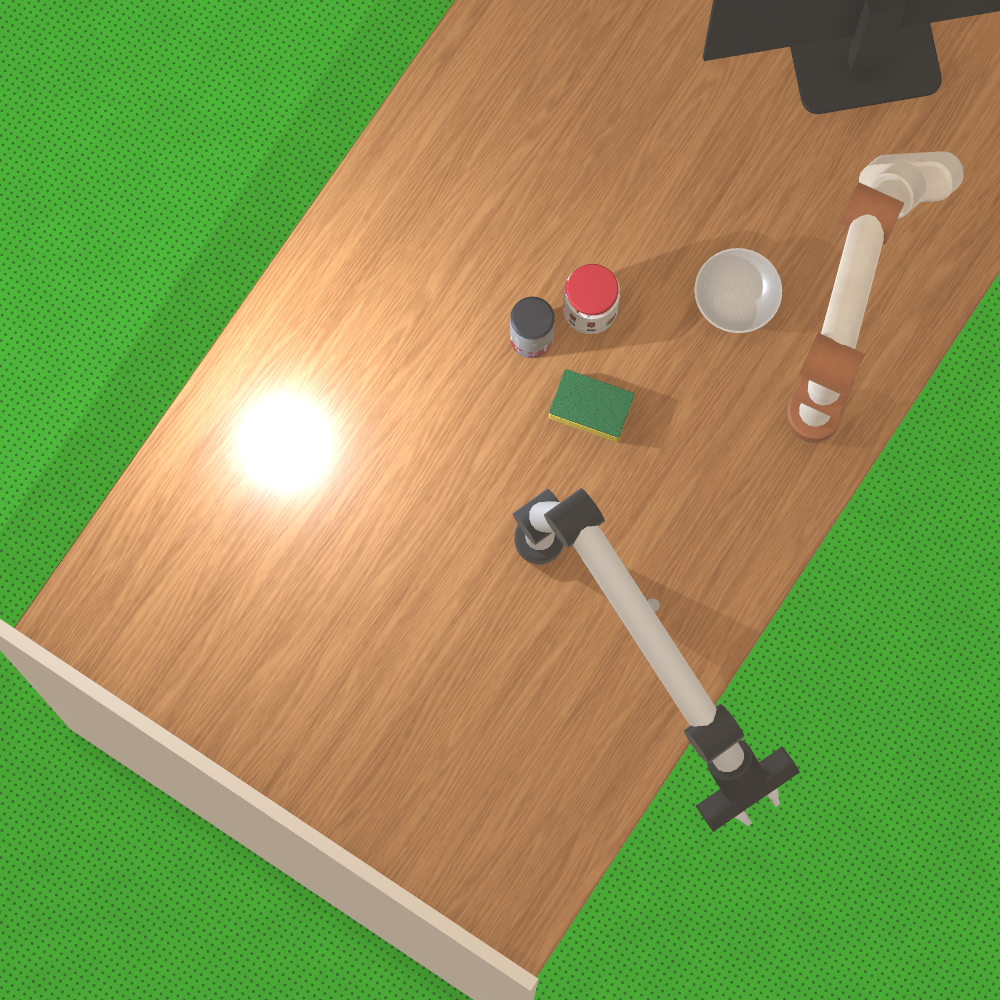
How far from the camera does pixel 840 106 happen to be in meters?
5.237

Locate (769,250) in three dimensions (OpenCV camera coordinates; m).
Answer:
(0.412, -0.381, 5.201)

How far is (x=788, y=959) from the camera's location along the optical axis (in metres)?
5.921

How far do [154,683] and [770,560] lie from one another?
3.079 ft

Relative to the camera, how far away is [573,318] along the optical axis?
5116 millimetres

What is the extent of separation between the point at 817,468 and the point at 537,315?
48.6 centimetres

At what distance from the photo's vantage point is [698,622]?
5.084 metres

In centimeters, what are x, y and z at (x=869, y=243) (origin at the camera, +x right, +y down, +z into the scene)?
(50.3, -34.9, 463.1)

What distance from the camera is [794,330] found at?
517.6 centimetres

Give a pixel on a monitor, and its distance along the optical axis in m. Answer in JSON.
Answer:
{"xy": [843, 44], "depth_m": 5.257}

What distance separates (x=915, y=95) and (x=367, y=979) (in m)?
1.824

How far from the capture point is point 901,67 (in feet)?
17.225

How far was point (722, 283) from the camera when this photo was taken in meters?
5.185

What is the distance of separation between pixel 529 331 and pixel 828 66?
656 mm

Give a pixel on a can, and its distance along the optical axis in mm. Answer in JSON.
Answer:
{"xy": [532, 327], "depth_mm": 5049}

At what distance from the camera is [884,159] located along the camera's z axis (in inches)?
189.43

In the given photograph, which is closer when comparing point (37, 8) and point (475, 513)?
point (475, 513)

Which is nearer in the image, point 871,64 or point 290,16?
point 871,64

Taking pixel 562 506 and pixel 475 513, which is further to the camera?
pixel 475 513
